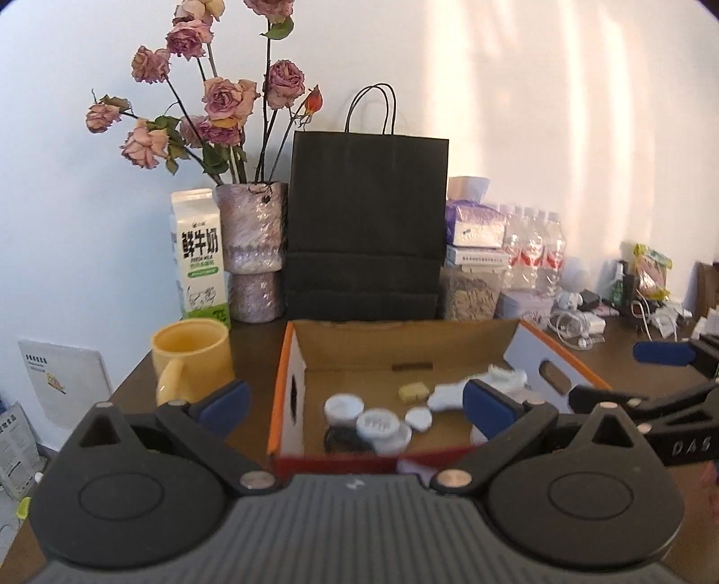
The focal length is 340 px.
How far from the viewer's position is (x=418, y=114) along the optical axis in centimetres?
57.7

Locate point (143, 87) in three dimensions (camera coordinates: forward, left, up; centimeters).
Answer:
(50.6, 46.2, 46.0)

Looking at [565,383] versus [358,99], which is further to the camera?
[358,99]

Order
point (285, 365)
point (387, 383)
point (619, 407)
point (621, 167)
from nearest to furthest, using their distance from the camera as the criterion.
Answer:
point (619, 407) → point (285, 365) → point (387, 383) → point (621, 167)

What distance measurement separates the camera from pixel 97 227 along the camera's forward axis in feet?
1.97

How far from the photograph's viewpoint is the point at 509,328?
45.7cm

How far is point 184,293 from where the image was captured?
47.7 cm

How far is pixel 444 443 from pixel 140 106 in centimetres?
81.8

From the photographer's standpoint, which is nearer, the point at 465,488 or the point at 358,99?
the point at 465,488

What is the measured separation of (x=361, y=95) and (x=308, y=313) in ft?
1.35

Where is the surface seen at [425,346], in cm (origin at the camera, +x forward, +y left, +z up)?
(44.9, -9.3, -6.4)

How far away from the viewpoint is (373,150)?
499mm

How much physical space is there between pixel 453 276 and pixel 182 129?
537 millimetres

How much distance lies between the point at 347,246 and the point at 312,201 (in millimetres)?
92

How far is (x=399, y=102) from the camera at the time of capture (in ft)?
1.86

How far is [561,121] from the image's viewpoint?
585mm

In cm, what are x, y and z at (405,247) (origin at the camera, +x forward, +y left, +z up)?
(54.6, -8.0, 8.6)

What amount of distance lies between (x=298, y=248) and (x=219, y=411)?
457 mm

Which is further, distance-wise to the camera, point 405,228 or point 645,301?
point 645,301

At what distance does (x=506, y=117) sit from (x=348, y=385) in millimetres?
616

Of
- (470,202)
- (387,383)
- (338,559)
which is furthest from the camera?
(470,202)

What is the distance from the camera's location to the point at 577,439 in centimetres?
6.7

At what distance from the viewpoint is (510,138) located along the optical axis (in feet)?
1.96
